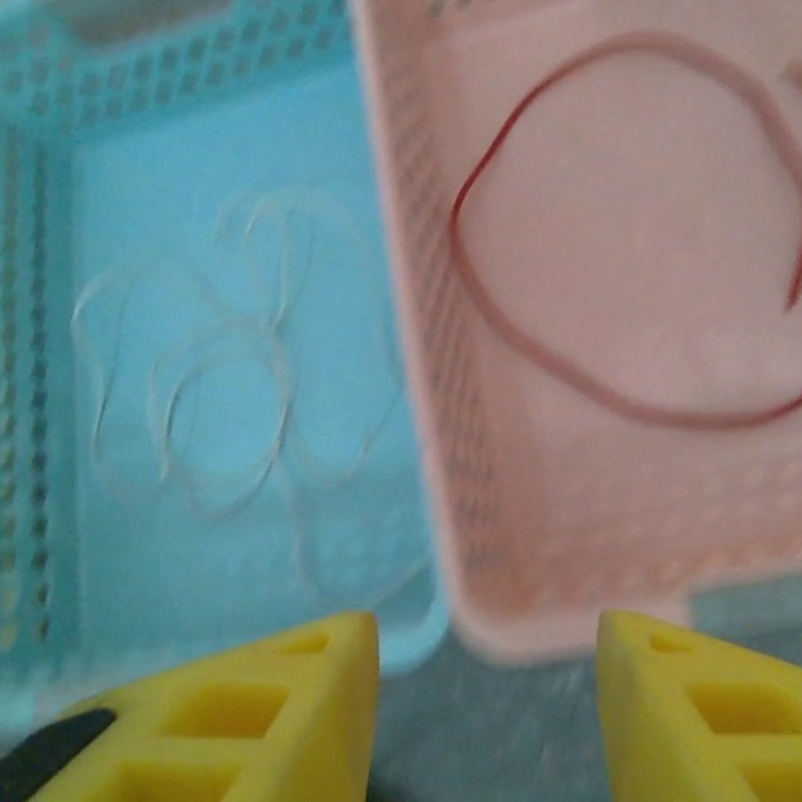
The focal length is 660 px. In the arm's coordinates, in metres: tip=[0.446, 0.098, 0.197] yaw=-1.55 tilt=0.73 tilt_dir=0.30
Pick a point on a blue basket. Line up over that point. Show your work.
Blue basket: pixel (12, 335)
Going straight down, the gripper lands at: (566, 600)
Offset right in the picture ≈ -0.260 m
Offset up in the picture ≈ 0.111 m
Picture right, in the arm's axes = (cos(yaw), sin(yaw)) = (cos(-1.55), sin(-1.55)) = (0.021, -1.000)
Picture up, in the arm's axes = (-sin(yaw), cos(yaw)) = (1.000, 0.021)
Move = offset right × picture right + offset up × picture up = -0.260 × (0.021, -1.000) + 0.111 × (1.000, 0.021) = (0.106, 0.262) m
New position = tip + move = (0.446, 0.098) + (0.106, 0.262) = (0.552, 0.360) m
Length of the move = √(0.106² + 0.262²) = 0.283 m
Already lined up (within 0.02 m)? 0.283 ≥ 0.02, so no
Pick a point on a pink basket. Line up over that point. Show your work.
Pink basket: pixel (466, 418)
Going straight down, the gripper lands at: (566, 600)
Offset right in the picture ≈ -0.040 m
Offset up in the picture ≈ 0.063 m
Picture right, in the arm's axes = (cos(yaw), sin(yaw)) = (cos(-1.55), sin(-1.55)) = (0.021, -1.000)
Picture up, in the arm's axes = (-sin(yaw), cos(yaw)) = (1.000, 0.021)
Move = offset right × picture right + offset up × picture up = -0.040 × (0.021, -1.000) + 0.063 × (1.000, 0.021) = (0.062, 0.041) m
New position = tip + move = (0.446, 0.098) + (0.062, 0.041) = (0.508, 0.139) m
Length of the move = √(0.062² + 0.041²) = 0.074 m
Already lined up (within 0.02 m)? 0.074 ≥ 0.02, so no
